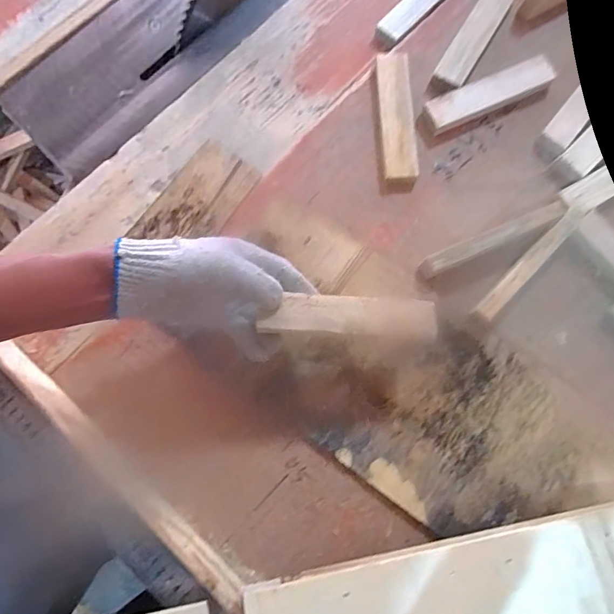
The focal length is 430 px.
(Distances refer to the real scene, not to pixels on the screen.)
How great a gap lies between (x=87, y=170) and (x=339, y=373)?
382 mm

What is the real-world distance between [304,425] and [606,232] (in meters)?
0.389

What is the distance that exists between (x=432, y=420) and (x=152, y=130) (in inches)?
18.14

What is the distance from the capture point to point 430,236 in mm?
490

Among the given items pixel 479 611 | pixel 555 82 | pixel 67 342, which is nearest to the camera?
pixel 479 611

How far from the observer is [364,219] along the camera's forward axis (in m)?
0.480

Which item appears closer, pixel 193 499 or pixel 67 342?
pixel 193 499

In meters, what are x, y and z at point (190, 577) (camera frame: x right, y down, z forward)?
(-0.102, 0.237, 0.377)

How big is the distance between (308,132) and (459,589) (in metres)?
0.485

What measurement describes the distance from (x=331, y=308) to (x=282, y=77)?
323 millimetres

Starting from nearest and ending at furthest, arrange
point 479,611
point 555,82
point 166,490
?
point 479,611
point 166,490
point 555,82

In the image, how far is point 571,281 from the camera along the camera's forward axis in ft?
1.554

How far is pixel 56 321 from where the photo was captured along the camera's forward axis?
347 millimetres

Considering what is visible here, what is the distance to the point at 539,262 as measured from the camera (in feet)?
1.447

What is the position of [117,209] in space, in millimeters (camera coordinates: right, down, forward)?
(-220, -113, 501)

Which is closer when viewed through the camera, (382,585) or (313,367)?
(382,585)

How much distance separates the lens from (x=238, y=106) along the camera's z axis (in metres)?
0.523

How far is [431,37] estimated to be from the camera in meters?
0.519

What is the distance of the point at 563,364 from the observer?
46.4 centimetres

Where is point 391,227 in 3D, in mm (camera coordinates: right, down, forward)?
(95, -89, 484)

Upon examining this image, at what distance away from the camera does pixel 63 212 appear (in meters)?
0.499

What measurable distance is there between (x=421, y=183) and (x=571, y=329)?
230 mm

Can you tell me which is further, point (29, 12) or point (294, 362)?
point (29, 12)
